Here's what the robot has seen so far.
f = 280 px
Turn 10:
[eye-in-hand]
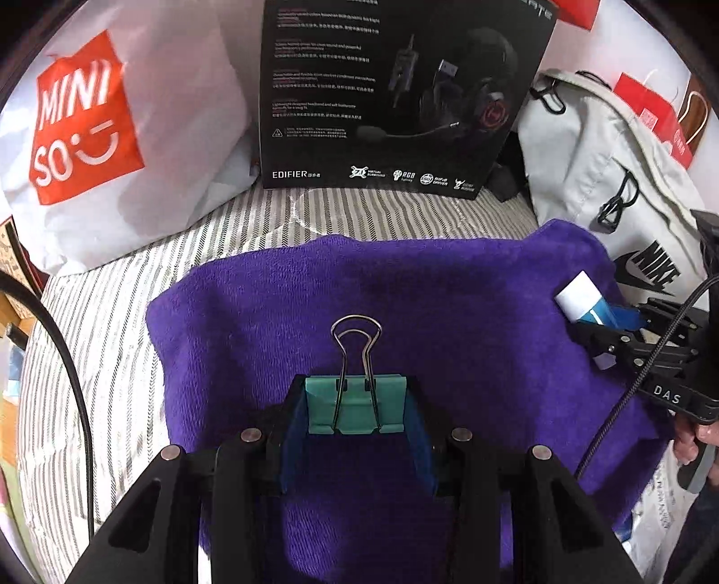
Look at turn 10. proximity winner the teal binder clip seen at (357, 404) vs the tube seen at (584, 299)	The teal binder clip
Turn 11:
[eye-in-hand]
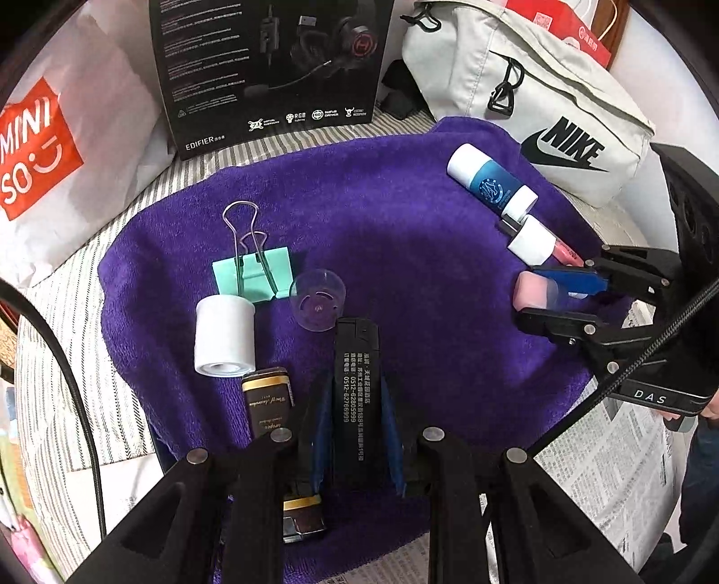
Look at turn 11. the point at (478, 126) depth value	21 cm
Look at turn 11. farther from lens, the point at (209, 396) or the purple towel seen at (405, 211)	The purple towel seen at (405, 211)
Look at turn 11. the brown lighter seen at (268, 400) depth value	11 cm
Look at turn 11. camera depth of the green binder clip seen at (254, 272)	13 cm
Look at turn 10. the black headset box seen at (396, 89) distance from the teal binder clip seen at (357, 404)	20 cm
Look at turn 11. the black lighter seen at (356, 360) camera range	12 cm
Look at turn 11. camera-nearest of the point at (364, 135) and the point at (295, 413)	The point at (295, 413)
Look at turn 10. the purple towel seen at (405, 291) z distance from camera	15 cm
